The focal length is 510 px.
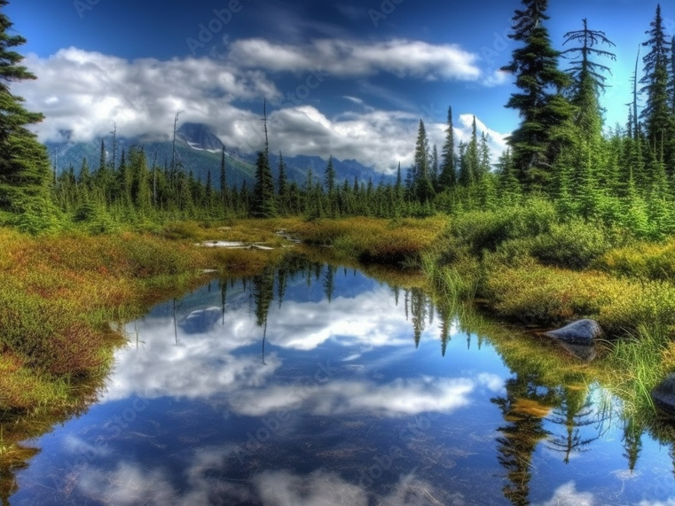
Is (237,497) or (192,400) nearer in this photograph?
(237,497)

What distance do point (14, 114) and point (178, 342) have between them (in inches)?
799

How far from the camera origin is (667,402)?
8.01 meters

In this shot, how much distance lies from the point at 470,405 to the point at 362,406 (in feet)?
6.09

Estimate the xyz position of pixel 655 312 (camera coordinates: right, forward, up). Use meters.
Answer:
(6.67, 10.88, -1.25)

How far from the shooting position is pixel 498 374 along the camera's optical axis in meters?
10.3

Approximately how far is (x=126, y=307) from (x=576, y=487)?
12.7 metres

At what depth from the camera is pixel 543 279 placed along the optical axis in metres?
15.2

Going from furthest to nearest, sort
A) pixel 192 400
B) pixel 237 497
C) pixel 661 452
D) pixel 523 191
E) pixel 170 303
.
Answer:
pixel 523 191 → pixel 170 303 → pixel 192 400 → pixel 661 452 → pixel 237 497

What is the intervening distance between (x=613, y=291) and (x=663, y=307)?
1.78m

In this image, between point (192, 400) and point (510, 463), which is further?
point (192, 400)

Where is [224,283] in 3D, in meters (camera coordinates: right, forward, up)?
(-4.71, 21.29, -1.26)

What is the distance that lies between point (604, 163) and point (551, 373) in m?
20.2

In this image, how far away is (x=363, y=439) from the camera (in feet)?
24.4

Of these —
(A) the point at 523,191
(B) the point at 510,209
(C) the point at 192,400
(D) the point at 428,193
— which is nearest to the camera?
(C) the point at 192,400

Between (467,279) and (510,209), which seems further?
(510,209)

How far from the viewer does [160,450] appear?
271 inches

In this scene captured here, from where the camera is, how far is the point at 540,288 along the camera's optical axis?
14366mm

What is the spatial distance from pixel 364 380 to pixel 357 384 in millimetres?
273

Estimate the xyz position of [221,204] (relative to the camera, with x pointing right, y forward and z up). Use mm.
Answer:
(-17059, 74695, 7149)

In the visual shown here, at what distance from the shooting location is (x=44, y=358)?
28.3 ft

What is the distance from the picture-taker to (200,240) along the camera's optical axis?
3545 centimetres

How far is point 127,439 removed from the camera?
7161 mm
